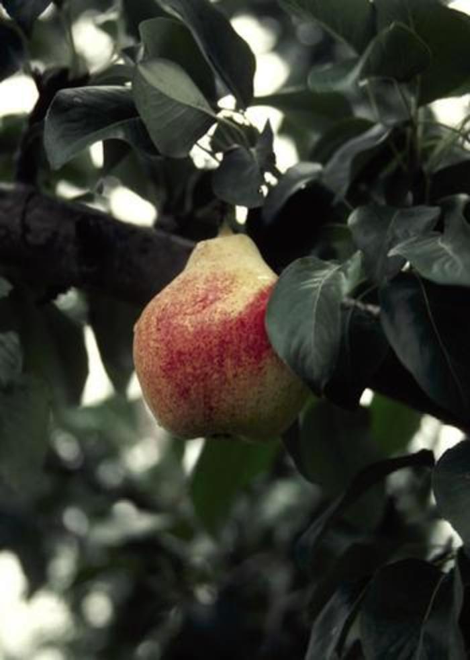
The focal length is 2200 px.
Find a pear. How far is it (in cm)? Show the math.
Position in the image: (216, 349)
Edges: (206, 242), (224, 433)
Span in the image = sqrt((224 - 206)**2 + (433 - 242)**2) = 192 px
True span ~ 8.3 cm
Depth = focal length * true span / span in the image = 2200 * 8.3 / 192 = 95.1 cm
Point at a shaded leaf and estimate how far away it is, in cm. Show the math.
Position in the image: (310, 315)
Edges: (301, 377), (319, 260)
Span in the image = sqrt((319 - 301)**2 + (377 - 260)**2) = 118 px
True span ~ 4.9 cm
Depth = focal length * true span / span in the image = 2200 * 4.9 / 118 = 91.4 cm
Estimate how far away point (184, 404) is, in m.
0.948
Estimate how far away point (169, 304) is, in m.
0.961
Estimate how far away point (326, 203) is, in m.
1.127
